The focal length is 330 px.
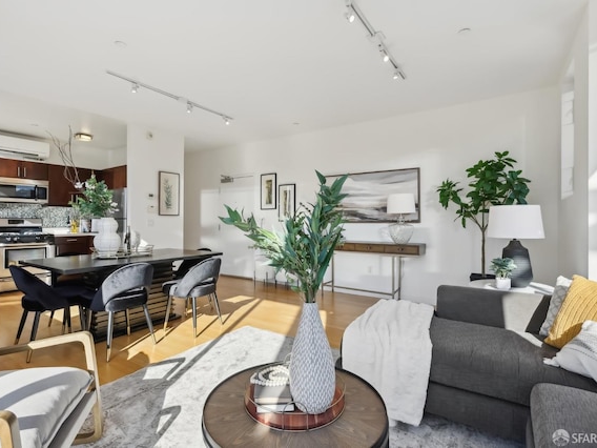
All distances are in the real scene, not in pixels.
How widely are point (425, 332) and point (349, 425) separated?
1.04 meters

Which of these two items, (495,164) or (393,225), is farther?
(393,225)

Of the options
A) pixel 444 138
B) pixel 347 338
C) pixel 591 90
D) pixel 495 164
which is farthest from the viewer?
pixel 444 138

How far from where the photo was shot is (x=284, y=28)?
8.69ft

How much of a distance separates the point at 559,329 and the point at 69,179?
7.04 m

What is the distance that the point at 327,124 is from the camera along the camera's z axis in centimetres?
530

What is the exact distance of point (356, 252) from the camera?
193 inches

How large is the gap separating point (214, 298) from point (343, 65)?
2784 millimetres

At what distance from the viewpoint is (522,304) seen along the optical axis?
7.48 ft

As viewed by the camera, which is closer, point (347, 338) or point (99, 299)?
point (347, 338)

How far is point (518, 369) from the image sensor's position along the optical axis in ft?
5.35

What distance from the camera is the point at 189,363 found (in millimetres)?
2597

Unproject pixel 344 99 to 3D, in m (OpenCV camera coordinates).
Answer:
(0.58, -1.59, 4.22)

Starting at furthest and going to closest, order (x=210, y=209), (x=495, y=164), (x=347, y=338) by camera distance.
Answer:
(x=210, y=209) → (x=495, y=164) → (x=347, y=338)

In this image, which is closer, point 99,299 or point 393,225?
point 99,299

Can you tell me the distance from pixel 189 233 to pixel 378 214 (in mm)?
4453

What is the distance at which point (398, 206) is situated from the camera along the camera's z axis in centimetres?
445

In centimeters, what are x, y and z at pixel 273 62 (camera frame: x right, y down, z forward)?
(-24, -157, 320)

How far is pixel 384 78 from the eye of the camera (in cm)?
362

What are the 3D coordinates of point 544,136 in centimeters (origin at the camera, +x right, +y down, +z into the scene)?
(289, -103, 398)

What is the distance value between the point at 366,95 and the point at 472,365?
3309mm

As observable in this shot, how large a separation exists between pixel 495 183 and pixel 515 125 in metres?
1.01

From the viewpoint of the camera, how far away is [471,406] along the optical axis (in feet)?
5.60
